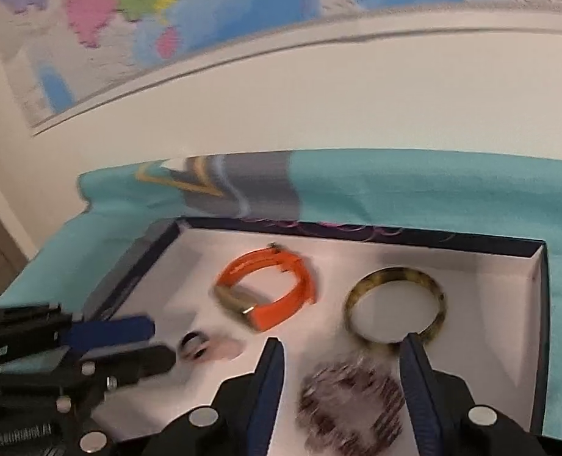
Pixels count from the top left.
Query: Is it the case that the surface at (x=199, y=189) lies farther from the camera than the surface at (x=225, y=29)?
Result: Yes
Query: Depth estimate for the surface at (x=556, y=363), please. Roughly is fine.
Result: 146 mm
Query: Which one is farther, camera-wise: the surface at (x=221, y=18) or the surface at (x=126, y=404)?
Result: The surface at (x=221, y=18)
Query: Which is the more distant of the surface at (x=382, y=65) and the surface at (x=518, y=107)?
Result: The surface at (x=382, y=65)
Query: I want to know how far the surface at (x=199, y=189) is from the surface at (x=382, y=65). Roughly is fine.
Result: 247 mm
